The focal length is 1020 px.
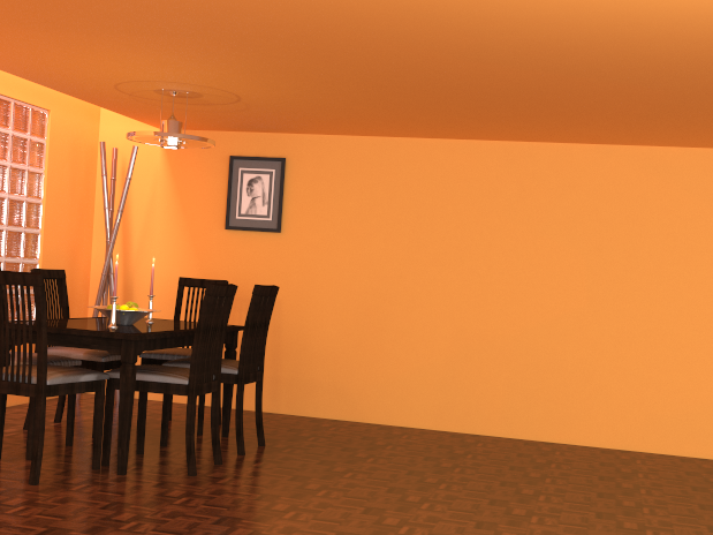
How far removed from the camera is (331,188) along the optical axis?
6.20m

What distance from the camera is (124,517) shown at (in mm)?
3438

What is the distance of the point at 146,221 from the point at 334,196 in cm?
124

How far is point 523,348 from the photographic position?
232 inches

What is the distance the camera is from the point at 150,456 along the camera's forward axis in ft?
15.0

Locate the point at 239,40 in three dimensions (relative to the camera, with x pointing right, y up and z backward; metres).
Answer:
(-0.44, 0.84, -3.84)

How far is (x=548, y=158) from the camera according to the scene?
5.89 meters

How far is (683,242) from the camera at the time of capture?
5695mm

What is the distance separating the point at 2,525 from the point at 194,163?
3.52 m

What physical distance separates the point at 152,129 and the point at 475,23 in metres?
3.56

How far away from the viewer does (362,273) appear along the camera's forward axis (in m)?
6.14

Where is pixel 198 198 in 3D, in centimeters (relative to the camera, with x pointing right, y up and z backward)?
(-99, 43, -641)

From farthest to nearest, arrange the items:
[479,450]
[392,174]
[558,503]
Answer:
[392,174], [479,450], [558,503]

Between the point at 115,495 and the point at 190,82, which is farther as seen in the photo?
the point at 190,82

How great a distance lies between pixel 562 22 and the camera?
3263 millimetres

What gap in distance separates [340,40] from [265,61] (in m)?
0.56

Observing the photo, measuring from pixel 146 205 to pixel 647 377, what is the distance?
127 inches

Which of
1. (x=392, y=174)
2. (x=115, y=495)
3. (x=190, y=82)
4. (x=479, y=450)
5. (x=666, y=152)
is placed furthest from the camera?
(x=392, y=174)

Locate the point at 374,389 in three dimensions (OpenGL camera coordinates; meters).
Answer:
(0.11, -0.73, -6.10)

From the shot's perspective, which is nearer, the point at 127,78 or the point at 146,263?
the point at 127,78

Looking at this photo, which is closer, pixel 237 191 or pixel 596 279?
pixel 596 279

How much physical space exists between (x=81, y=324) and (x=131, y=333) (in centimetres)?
47

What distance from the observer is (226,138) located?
6373 mm
